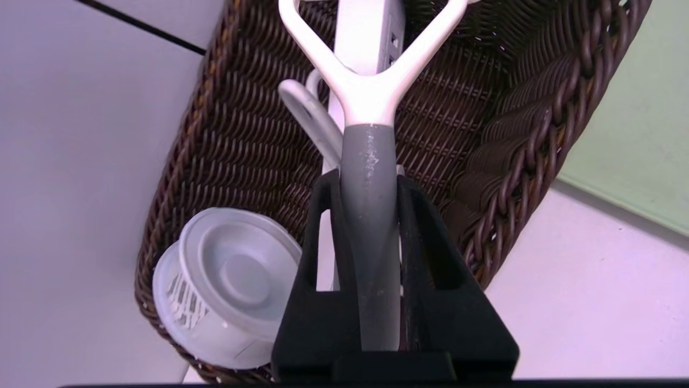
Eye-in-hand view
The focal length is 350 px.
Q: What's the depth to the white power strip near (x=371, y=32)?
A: The depth is 20.4 centimetres.
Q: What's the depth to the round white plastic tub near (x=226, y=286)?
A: The depth is 20.7 centimetres.
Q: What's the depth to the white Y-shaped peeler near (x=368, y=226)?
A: The depth is 11.7 centimetres.
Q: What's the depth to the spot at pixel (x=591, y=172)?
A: The depth is 21.8 centimetres.
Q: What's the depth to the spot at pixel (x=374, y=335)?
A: The depth is 11.7 centimetres.
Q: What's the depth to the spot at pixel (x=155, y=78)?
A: The depth is 20.3 centimetres.
